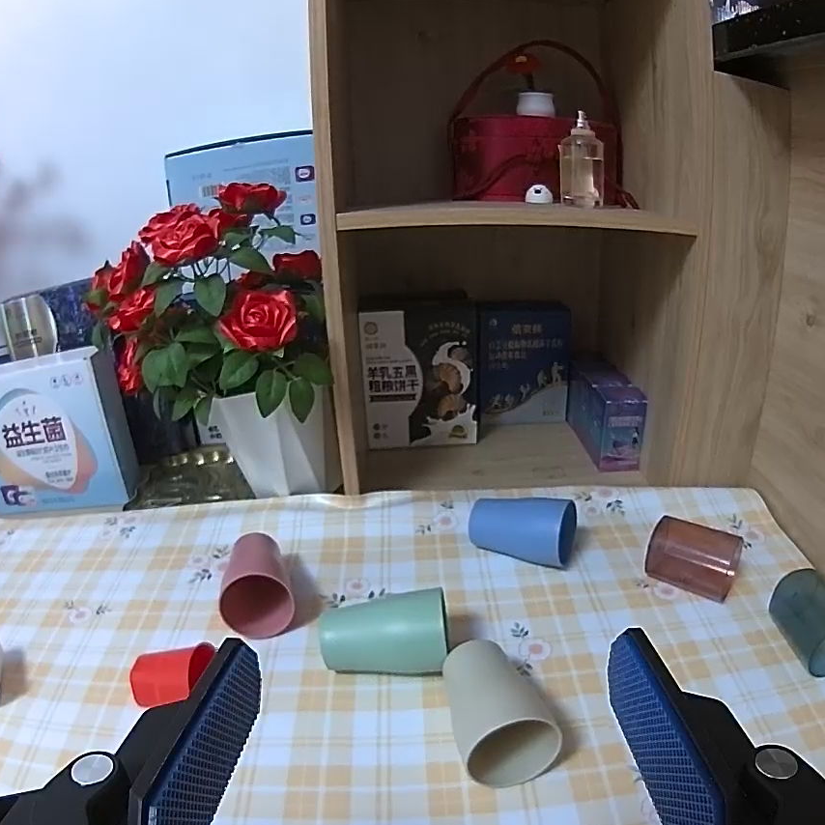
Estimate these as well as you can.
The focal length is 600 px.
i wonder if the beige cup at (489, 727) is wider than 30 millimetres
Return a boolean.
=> true
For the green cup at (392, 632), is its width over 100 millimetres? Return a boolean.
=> false
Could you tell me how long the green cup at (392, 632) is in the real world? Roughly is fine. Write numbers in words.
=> one hundred six millimetres
